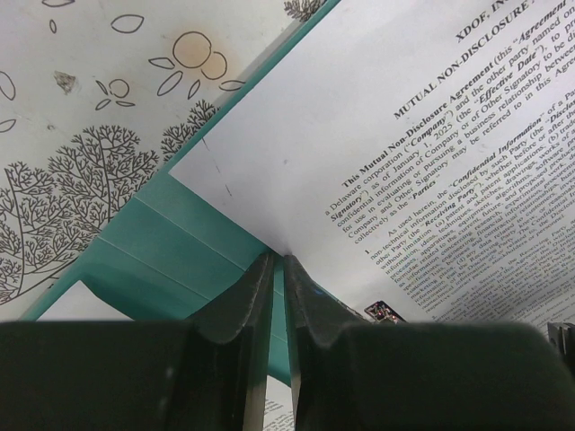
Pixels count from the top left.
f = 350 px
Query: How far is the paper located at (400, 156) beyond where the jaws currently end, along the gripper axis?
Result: 2.0 cm
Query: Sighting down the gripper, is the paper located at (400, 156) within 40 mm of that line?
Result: no
